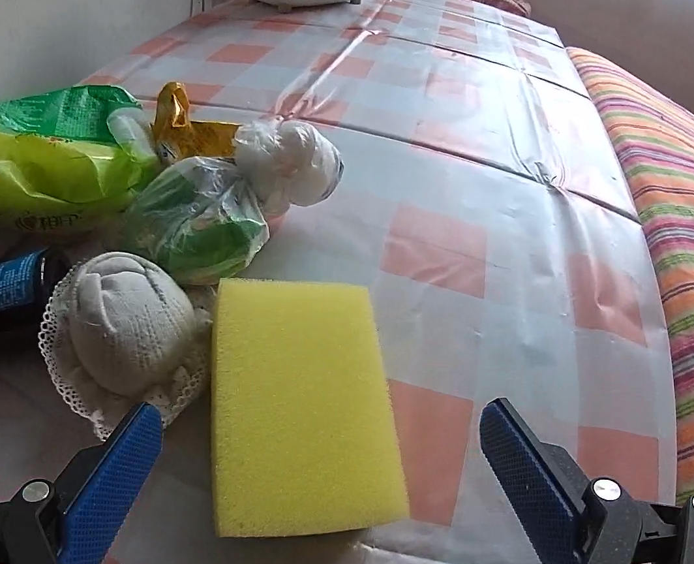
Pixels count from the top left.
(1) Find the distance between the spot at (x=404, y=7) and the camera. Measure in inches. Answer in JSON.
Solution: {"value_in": 21.2}
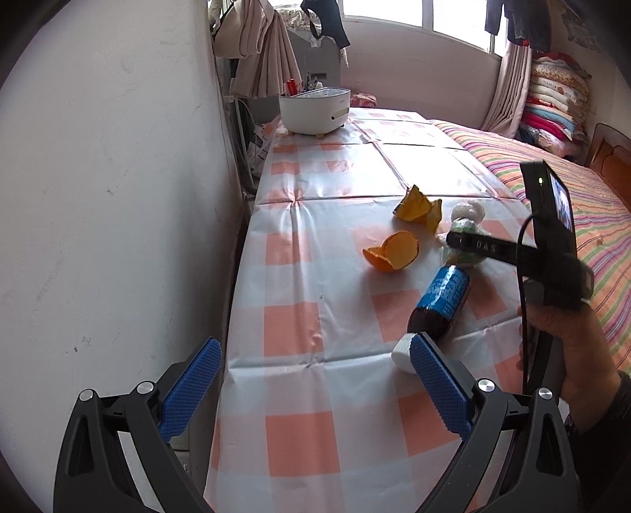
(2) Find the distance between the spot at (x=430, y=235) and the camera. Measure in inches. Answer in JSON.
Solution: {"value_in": 12.0}
